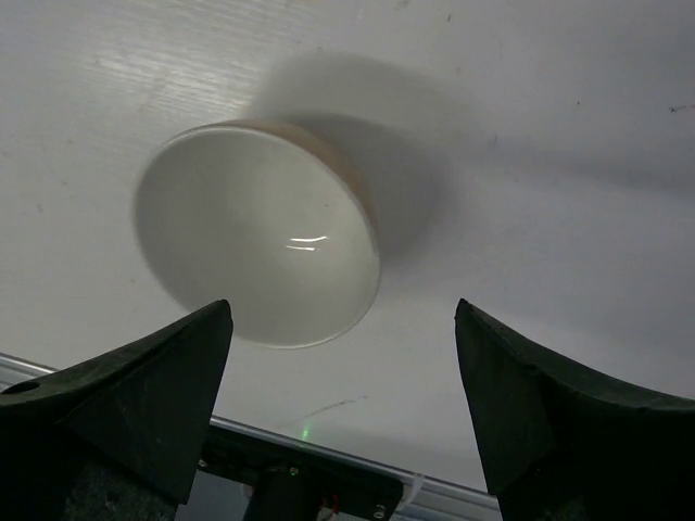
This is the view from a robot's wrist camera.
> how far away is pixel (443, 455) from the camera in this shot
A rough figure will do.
around 14 in
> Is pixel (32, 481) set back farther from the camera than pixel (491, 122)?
no
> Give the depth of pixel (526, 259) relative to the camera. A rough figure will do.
around 9 in
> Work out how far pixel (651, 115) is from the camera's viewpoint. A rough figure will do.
around 7 in
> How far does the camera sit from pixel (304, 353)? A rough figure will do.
around 12 in
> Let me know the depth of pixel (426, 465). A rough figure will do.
around 15 in
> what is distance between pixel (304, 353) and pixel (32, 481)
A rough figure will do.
around 10 in
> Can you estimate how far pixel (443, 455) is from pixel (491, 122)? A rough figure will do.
around 11 in
